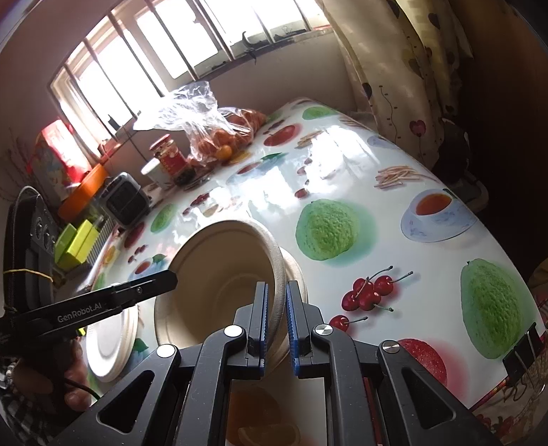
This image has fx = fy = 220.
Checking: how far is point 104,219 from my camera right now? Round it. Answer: About 65cm from the camera.
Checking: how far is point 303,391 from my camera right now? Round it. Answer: About 13cm from the camera.
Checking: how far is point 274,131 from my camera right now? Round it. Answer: About 51cm from the camera.
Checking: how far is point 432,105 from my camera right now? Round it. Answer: About 39cm from the camera.
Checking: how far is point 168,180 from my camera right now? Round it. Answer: About 56cm from the camera.
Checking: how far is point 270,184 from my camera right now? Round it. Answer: About 35cm from the camera.
